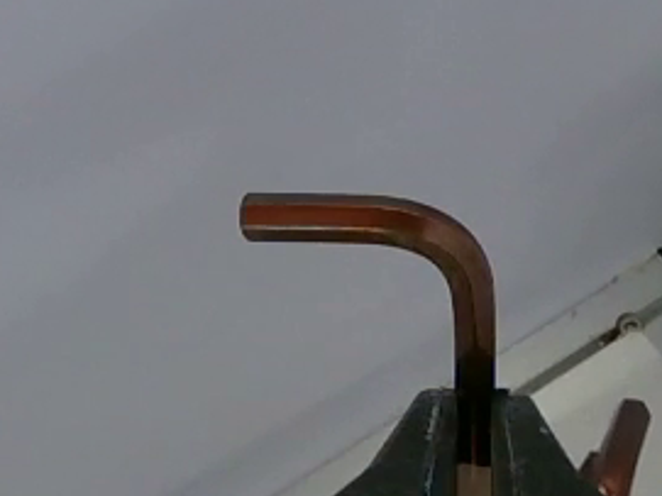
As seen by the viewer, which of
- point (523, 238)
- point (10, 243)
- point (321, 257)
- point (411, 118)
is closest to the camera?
point (10, 243)

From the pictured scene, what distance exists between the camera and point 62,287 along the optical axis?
1.075 feet

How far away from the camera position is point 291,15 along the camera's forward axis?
29.1 centimetres

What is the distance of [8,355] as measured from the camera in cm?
33.9

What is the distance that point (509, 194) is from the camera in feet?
1.275

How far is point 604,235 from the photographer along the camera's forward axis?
0.437 meters

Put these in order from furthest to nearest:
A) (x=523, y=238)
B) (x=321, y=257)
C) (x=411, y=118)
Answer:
(x=523, y=238), (x=321, y=257), (x=411, y=118)

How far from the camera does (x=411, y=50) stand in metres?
0.317

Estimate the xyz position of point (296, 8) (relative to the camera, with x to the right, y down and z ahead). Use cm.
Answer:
(-0.9, -7.0, 29.0)

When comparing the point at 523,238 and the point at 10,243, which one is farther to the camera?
the point at 523,238

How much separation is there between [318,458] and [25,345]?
0.169m

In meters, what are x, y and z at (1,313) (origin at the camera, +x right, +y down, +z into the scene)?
(-0.104, 0.021, 0.325)

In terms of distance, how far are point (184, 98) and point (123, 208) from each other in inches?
1.71

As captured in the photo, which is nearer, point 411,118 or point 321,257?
point 411,118

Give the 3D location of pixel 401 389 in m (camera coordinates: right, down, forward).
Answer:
(0.034, 0.067, 0.452)

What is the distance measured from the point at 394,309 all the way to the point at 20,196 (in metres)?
0.167

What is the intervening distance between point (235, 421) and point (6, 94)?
189mm

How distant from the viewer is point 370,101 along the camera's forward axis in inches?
12.83

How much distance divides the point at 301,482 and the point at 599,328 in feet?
0.528

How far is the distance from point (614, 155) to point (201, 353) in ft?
0.616

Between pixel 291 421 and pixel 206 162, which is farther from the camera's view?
pixel 291 421

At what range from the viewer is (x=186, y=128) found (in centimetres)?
30.4

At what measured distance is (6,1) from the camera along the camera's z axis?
25.6cm
